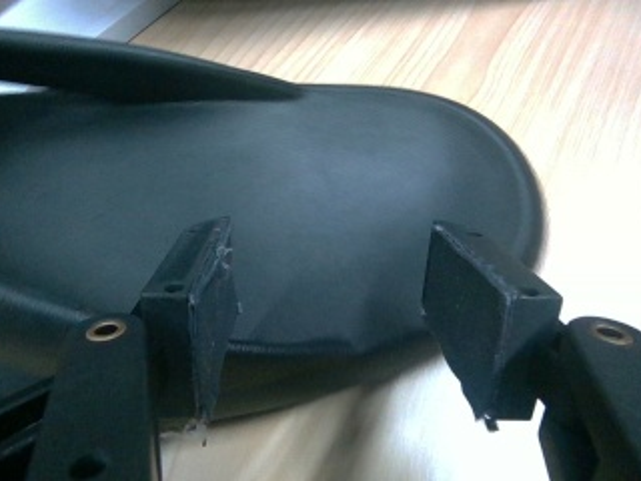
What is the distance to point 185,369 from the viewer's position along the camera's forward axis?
7.3 centimetres

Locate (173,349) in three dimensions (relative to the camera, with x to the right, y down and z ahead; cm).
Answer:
(-2.5, 1.9, 7.2)

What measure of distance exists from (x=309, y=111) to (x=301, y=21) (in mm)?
78

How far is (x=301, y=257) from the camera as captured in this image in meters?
0.15

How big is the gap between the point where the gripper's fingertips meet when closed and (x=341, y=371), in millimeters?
28

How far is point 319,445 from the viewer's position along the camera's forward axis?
12.5 cm

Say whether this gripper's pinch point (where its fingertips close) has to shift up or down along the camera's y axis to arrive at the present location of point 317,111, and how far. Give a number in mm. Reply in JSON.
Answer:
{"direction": "up", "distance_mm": 64}

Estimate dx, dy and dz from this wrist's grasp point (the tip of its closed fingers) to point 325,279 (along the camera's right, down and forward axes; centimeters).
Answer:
(0.0, 0.5, 2.9)

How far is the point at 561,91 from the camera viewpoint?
199 mm

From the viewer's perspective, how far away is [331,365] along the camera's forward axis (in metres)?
0.12

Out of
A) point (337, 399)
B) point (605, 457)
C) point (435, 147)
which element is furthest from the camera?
point (435, 147)

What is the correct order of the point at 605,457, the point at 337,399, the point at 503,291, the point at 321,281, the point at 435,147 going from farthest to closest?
1. the point at 435,147
2. the point at 321,281
3. the point at 337,399
4. the point at 503,291
5. the point at 605,457

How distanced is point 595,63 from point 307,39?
0.14 metres

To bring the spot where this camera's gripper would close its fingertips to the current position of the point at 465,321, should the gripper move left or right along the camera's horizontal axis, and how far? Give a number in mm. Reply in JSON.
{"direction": "right", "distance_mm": 27}

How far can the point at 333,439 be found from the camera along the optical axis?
12.6 cm

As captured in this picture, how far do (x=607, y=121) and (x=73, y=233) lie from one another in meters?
0.22

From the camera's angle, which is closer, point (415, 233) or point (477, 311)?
point (477, 311)

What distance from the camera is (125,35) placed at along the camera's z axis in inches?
9.44

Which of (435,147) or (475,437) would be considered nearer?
(475,437)

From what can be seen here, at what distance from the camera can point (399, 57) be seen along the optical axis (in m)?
0.22

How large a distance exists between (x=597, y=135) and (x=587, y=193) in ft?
0.10

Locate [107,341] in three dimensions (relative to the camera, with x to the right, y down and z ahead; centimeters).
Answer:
(-3.3, 1.6, 6.5)

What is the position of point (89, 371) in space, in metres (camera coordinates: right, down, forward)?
(-0.032, 0.018, 0.059)

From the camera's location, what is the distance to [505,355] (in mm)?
77

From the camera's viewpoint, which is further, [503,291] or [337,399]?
[337,399]

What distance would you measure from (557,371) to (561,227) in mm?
103

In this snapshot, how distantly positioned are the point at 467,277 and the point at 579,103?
15.0 centimetres
